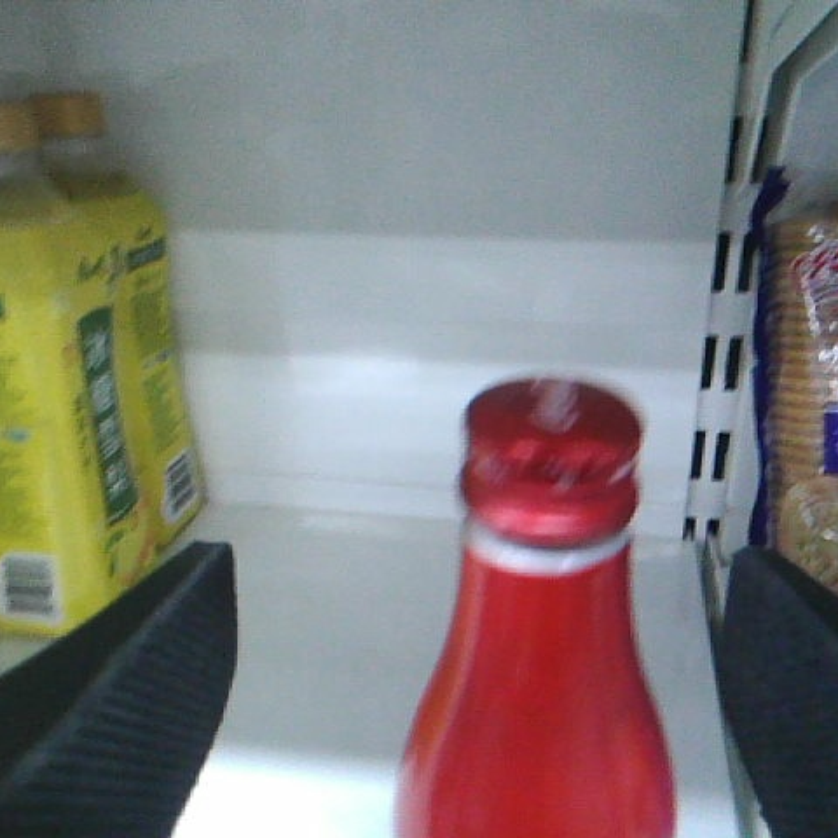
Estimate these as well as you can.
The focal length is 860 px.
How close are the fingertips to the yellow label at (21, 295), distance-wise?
Distance is 27.5 cm.
